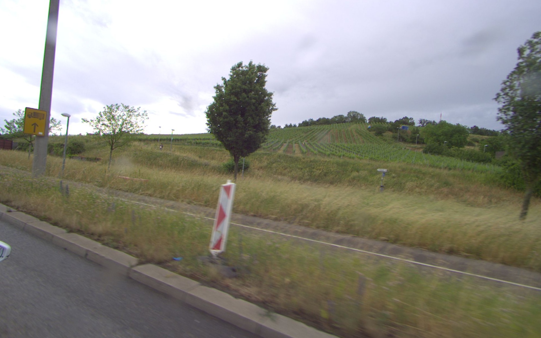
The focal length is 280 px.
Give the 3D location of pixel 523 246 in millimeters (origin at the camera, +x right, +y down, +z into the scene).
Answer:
(6838, 1830, 7568)

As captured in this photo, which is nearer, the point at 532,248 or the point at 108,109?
the point at 532,248

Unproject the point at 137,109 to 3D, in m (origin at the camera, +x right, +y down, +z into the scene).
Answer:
(-10.50, -5.04, 21.75)

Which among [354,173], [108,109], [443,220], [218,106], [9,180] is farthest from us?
[354,173]

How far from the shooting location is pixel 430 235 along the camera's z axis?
27.3 feet

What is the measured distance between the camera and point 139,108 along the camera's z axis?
22.0m

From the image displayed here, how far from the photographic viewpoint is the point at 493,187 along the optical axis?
1166 inches

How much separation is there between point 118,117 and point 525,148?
25.5 m

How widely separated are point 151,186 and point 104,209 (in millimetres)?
8639

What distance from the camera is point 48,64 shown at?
1014 centimetres

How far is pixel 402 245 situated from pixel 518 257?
275 centimetres

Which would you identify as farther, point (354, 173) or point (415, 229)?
point (354, 173)

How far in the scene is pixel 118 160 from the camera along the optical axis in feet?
124

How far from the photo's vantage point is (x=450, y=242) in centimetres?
812

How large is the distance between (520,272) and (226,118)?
1273 cm

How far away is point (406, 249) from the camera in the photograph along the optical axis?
7916mm

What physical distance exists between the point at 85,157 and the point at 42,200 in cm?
4392

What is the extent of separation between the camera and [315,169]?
119ft

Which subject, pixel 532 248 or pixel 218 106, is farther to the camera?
pixel 218 106

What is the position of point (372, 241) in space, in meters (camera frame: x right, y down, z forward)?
(3.08, 1.92, 8.53)

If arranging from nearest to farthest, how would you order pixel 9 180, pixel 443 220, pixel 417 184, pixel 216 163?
pixel 9 180
pixel 443 220
pixel 417 184
pixel 216 163

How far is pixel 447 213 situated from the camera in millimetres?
10475

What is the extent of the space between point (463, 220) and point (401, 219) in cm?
216
